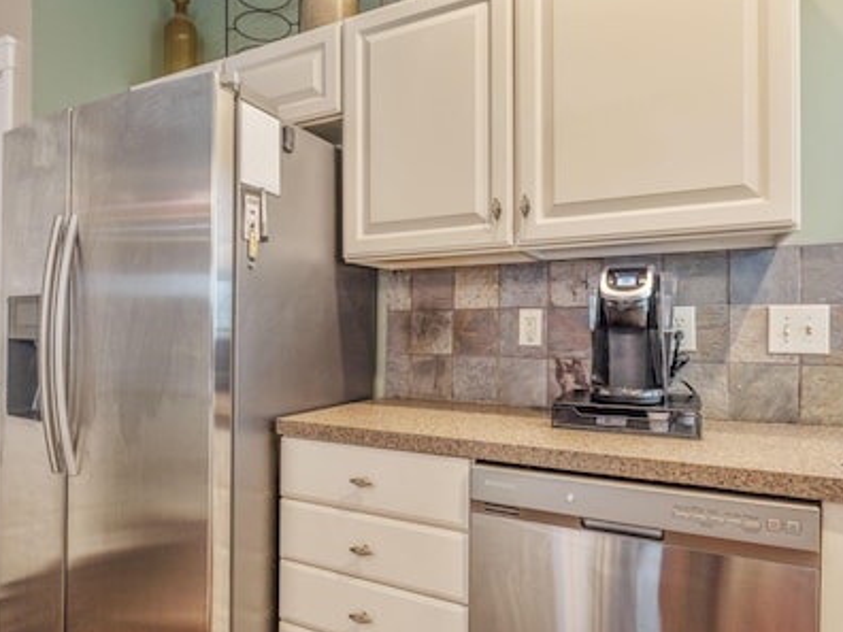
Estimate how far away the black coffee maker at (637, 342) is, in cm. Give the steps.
Opposite edges: (631, 265), (633, 403)
Real size ≈ 33.8 cm
Apparent size = sqrt((633 - 631)^2 + (403 - 265)^2) = 138 px
Focal length ≈ 590 px
Depth = focal length * real size / apparent size = 590 * 33.8 / 138 = 144.5 cm
